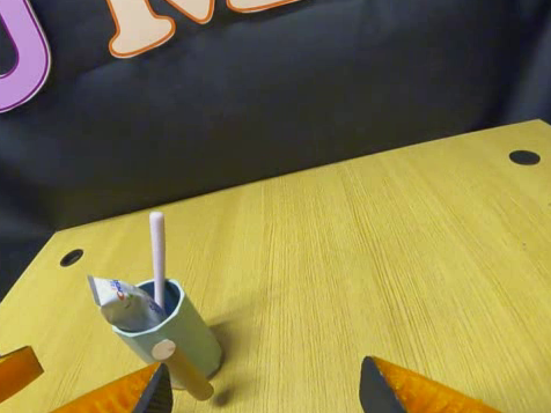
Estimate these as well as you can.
pixel (447, 115) depth value ... 644 mm
range pixel (249, 168) to pixel (425, 148) ... 331 mm
pixel (178, 311) range from camera ... 292 mm
pixel (249, 168) range from camera ... 693 mm
pixel (469, 341)-to-pixel (4, 8) depth gap ... 152 mm
pixel (76, 406) depth ... 97 mm
pixel (425, 148) z-depth ... 633 mm
